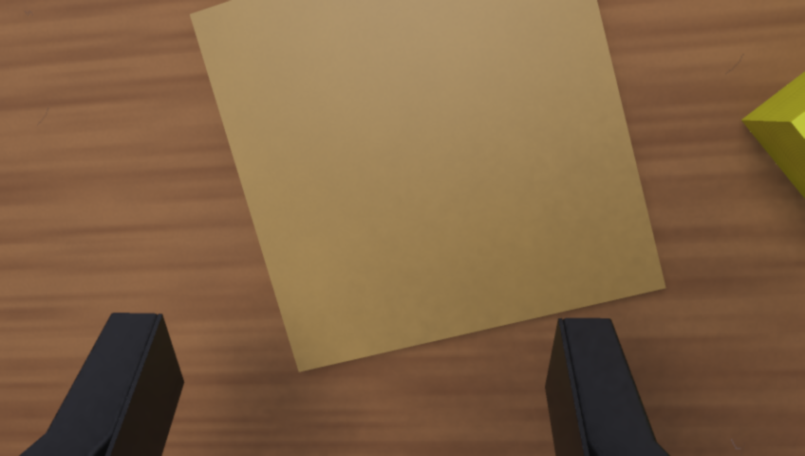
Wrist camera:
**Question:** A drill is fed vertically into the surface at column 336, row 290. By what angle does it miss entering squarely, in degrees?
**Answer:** About 0°

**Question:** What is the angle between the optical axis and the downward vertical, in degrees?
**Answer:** About 12°

